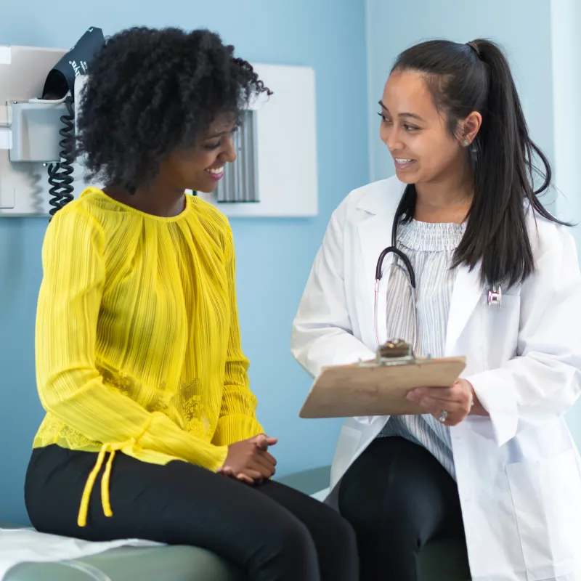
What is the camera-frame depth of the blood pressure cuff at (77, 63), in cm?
260.5
